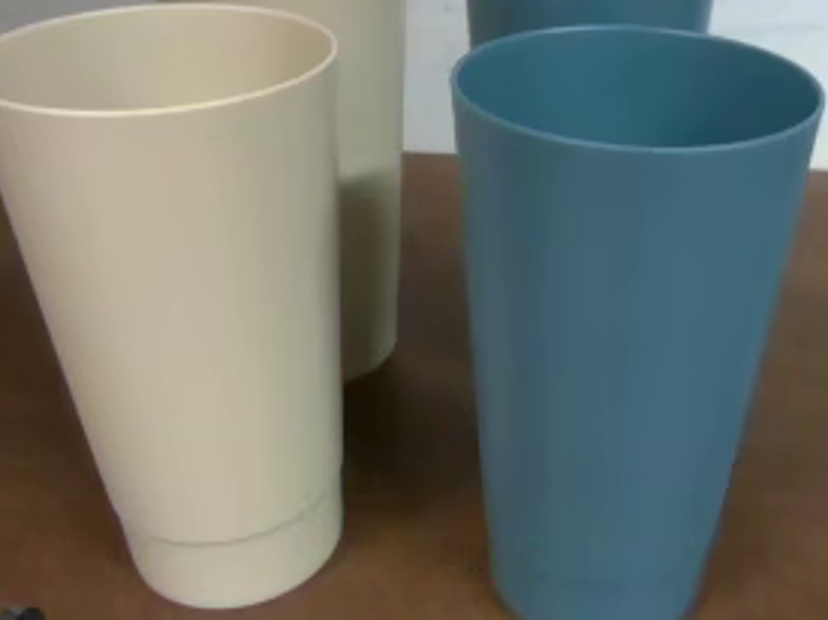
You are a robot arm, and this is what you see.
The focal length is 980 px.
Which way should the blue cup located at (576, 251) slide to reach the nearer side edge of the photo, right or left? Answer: right
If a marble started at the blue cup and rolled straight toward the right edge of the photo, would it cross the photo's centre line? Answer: no
